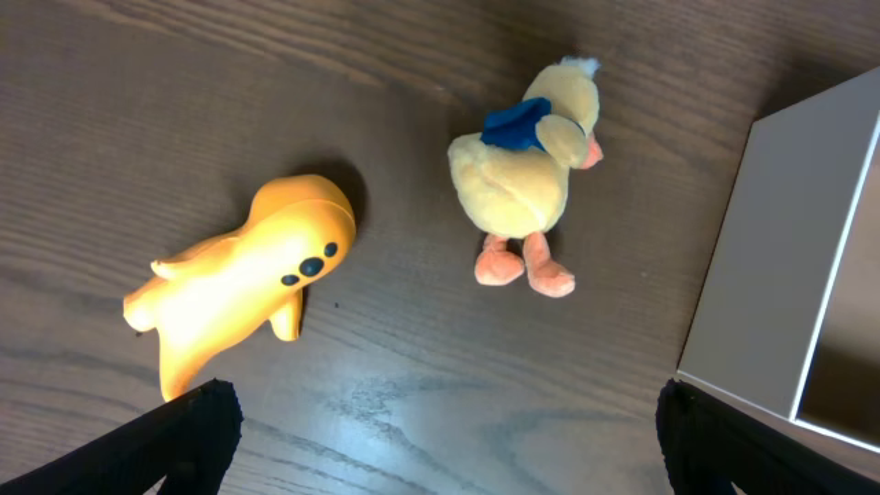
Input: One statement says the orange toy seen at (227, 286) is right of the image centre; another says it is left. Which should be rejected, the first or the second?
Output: The first
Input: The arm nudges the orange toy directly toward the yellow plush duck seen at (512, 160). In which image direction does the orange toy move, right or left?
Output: Right
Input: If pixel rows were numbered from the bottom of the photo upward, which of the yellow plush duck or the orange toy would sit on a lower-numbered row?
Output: The orange toy
